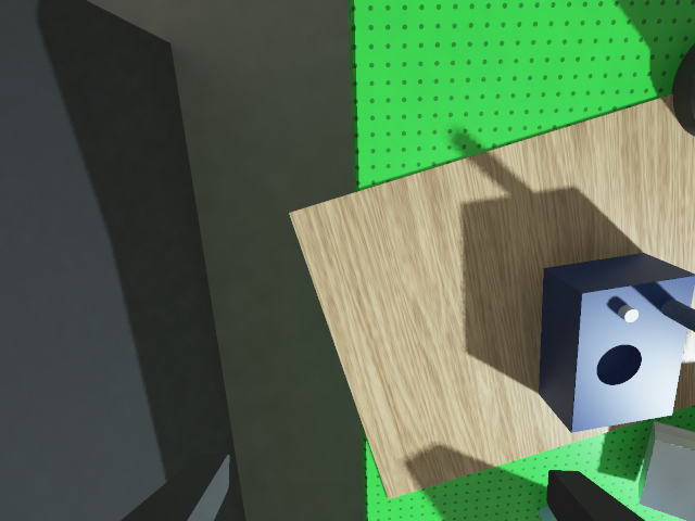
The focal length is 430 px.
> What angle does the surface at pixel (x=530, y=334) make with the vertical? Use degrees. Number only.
90
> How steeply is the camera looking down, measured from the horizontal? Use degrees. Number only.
70
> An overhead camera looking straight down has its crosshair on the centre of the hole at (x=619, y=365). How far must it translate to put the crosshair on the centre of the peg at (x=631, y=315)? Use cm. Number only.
5.1
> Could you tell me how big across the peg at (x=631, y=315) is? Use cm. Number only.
1.2
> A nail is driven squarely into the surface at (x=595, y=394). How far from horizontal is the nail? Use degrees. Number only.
90
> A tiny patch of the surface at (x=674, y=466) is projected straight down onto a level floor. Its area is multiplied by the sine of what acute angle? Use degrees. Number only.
53
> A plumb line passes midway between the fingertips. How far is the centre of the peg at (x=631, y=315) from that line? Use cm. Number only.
24.3
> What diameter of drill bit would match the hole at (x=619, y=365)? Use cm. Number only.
4.0
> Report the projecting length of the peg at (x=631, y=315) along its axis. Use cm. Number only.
0.8
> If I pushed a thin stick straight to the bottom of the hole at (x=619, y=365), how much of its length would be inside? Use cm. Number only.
1.5
